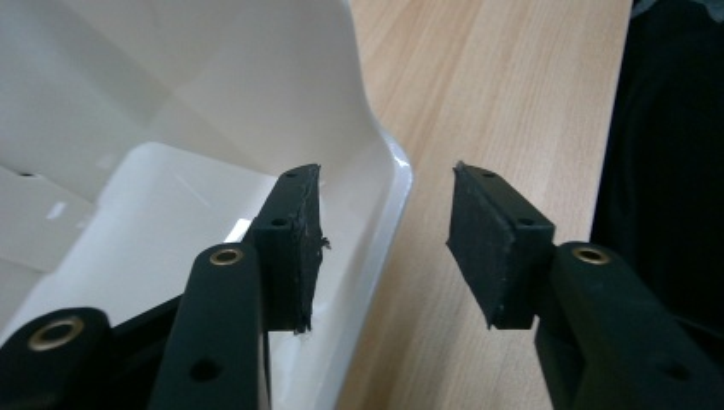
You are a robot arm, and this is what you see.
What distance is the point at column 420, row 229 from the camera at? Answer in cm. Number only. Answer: 17.2
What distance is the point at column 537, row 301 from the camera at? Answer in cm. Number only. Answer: 8.1
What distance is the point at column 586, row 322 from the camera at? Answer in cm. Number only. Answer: 6.1
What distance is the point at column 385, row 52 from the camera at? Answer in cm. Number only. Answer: 21.9
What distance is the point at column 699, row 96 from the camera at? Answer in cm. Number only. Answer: 20.1
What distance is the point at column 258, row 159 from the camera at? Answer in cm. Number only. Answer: 18.6
